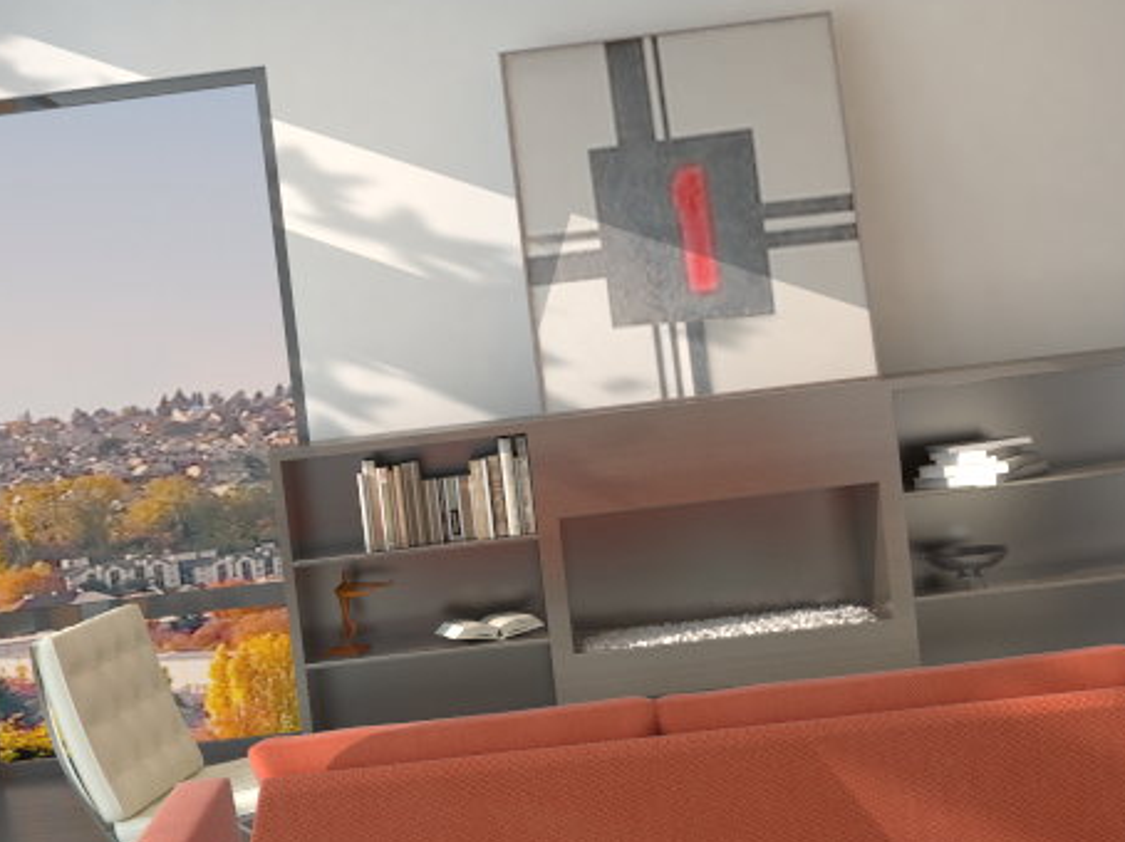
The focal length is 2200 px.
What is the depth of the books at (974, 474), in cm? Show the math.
Opposite edges: (916, 479), (1047, 465)
Real span ≈ 46.4 cm
Span in the image = √((1047 - 916)² + (479 - 465)²) = 132 px
Distance = focal length × real span / span in the image = 2200 × 46.4 / 132 = 773.3 cm
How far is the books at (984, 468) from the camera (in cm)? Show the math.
Opposite edges: (918, 473), (1048, 468)
Real span ≈ 45.5 cm
Span in the image = √((1048 - 918)² + (473 - 468)²) = 130 px
Distance = focal length × real span / span in the image = 2200 × 45.5 / 130 = 770.0 cm
